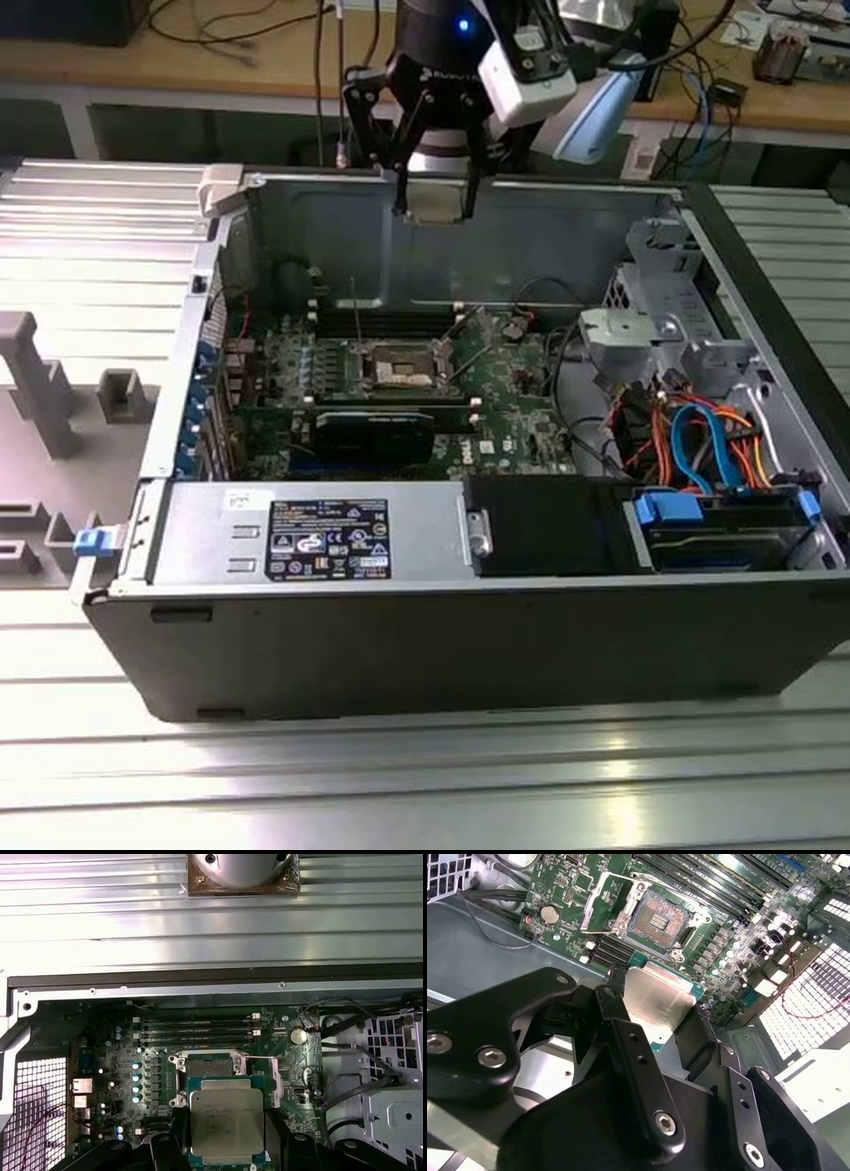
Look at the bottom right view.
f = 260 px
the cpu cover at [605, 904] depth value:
0.29 m
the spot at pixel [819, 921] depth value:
0.29 m
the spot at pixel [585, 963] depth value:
0.33 m
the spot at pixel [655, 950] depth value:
0.32 m
